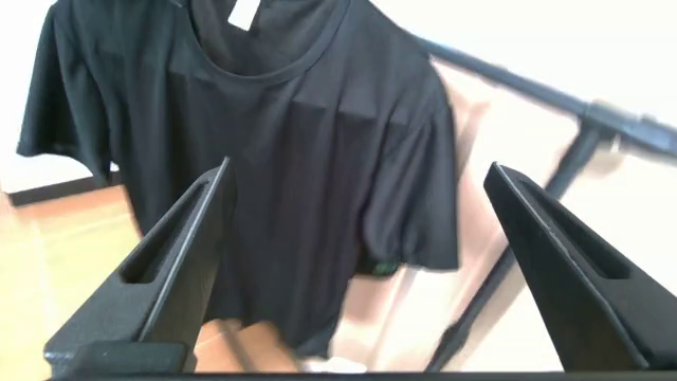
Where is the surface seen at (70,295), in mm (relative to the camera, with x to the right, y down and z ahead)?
(-979, 391, 1247)

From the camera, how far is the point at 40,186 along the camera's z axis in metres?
1.547

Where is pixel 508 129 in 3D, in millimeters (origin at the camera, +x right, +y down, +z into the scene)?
(282, -99, 549)

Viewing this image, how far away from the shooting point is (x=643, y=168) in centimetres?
42.8

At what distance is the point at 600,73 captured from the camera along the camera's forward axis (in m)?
0.443

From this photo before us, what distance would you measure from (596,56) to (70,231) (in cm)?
185.9

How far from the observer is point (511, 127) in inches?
21.39

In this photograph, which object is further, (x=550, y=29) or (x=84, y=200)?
(x=84, y=200)

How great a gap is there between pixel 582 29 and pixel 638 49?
6.9cm

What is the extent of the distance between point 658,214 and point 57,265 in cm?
179.6

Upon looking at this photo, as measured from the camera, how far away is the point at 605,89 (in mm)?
445

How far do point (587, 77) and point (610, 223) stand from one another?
8.22 inches

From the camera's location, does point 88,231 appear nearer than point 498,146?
No

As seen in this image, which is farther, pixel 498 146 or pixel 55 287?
pixel 55 287

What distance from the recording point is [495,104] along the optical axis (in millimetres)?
551

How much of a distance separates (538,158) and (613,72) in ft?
0.474

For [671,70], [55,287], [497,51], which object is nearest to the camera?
[671,70]

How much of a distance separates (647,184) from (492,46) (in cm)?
29.2

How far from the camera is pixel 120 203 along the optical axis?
1626 millimetres

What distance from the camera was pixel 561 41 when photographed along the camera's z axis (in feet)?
1.524

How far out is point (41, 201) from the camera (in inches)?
62.23

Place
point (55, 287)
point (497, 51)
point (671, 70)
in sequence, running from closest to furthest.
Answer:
point (671, 70) < point (497, 51) < point (55, 287)

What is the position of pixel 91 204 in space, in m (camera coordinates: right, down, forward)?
(-1.160, 0.069, 1.611)
